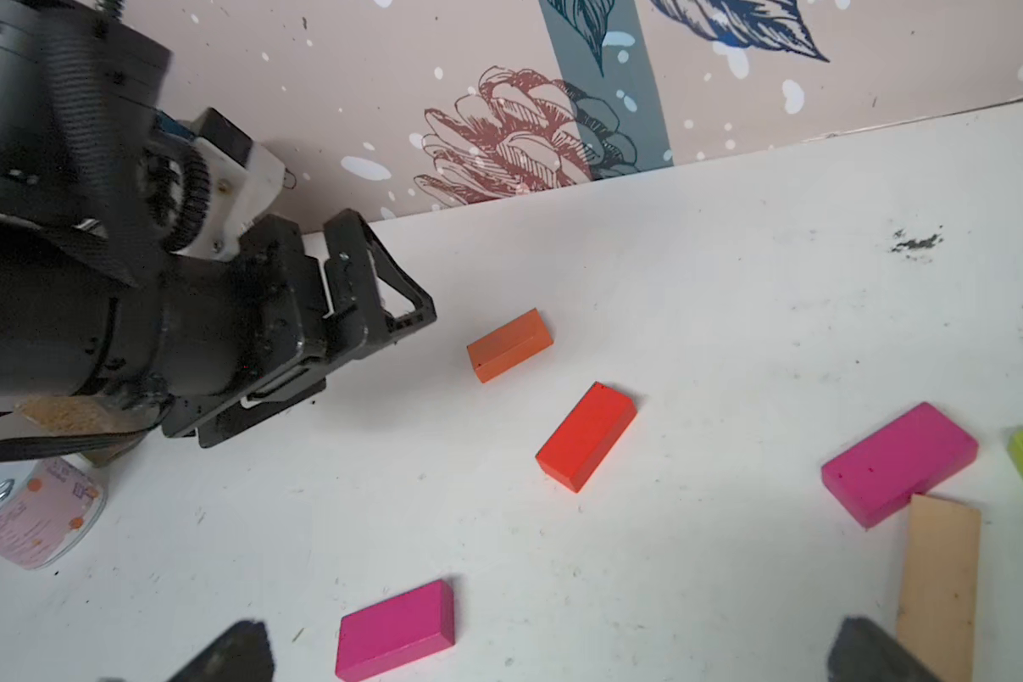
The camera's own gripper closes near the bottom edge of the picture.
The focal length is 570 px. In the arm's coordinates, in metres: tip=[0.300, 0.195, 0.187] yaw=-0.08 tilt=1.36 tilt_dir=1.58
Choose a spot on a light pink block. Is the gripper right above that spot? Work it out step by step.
Light pink block: pixel (920, 447)
Where the gripper would land: below the image
Offset right in the image: about 0.116 m
Offset up in the image: about 0.129 m
Image right, in the arm's axes = (cos(yaw), sin(yaw)) = (cos(-0.08), sin(-0.08)) = (0.997, -0.080)
Image up, in the arm's axes = (-sin(yaw), cos(yaw)) = (0.080, 0.997)
Move = offset right * image right + offset up * image up = 0.116 * (0.997, -0.080) + 0.129 * (0.080, 0.997) = (0.126, 0.119) m
New position = tip + move = (0.300, 0.195) + (0.126, 0.119) = (0.426, 0.314) m
Distance to move = sqrt(0.126^2 + 0.119^2) = 0.173 m
Lined up (within 0.02 m)? 0.173 >= 0.02, so no
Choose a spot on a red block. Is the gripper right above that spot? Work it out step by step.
Red block: pixel (569, 458)
Where the gripper would land: below the image
Offset right in the image: about -0.054 m
Offset up in the image: about 0.168 m
Image right, in the arm's axes = (cos(yaw), sin(yaw)) = (cos(-0.08), sin(-0.08)) = (0.997, -0.080)
Image up, in the arm's axes = (-sin(yaw), cos(yaw)) = (0.080, 0.997)
Move = offset right * image right + offset up * image up = -0.054 * (0.997, -0.080) + 0.168 * (0.080, 0.997) = (-0.040, 0.172) m
New position = tip + move = (0.300, 0.195) + (-0.040, 0.172) = (0.260, 0.367) m
Distance to move = sqrt((-0.040)^2 + 0.172^2) = 0.177 m
Lined up (within 0.02 m)? 0.177 >= 0.02, so no
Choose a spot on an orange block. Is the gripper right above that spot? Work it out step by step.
Orange block: pixel (519, 338)
Where the gripper would land: below the image
Offset right in the image: about -0.089 m
Offset up in the image: about 0.277 m
Image right, in the arm's axes = (cos(yaw), sin(yaw)) = (cos(-0.08), sin(-0.08)) = (0.997, -0.080)
Image up, in the arm's axes = (-sin(yaw), cos(yaw)) = (0.080, 0.997)
Move = offset right * image right + offset up * image up = -0.089 * (0.997, -0.080) + 0.277 * (0.080, 0.997) = (-0.067, 0.283) m
New position = tip + move = (0.300, 0.195) + (-0.067, 0.283) = (0.233, 0.478) m
Distance to move = sqrt((-0.067)^2 + 0.283^2) = 0.291 m
Lined up (within 0.02 m)? 0.291 >= 0.02, so no
